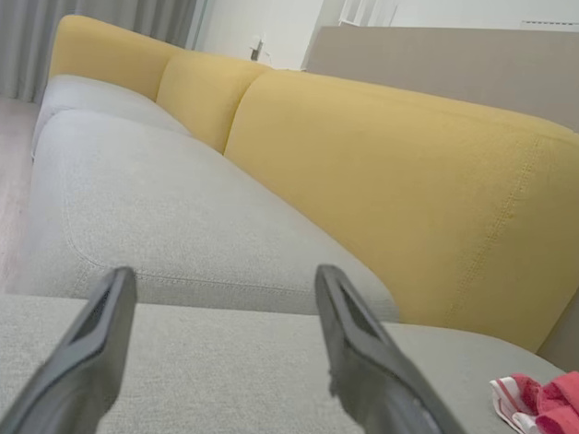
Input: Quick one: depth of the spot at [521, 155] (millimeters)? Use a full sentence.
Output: The spot at [521, 155] appears at a camera distance of 749 mm.
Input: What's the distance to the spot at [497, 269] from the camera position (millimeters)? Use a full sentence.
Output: Seen from the camera, the spot at [497, 269] lies at a depth of 761 mm.
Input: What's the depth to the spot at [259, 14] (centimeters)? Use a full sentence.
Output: Looking through the camera, the spot at [259, 14] is about 237.8 cm away.
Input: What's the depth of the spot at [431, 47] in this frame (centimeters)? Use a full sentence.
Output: Relative to the camera, the spot at [431, 47] sits at a depth of 134.9 cm.
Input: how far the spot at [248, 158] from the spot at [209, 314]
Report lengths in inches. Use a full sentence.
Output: Between the spot at [248, 158] and the spot at [209, 314], the distance is 43.3 in.
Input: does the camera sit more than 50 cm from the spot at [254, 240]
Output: Yes
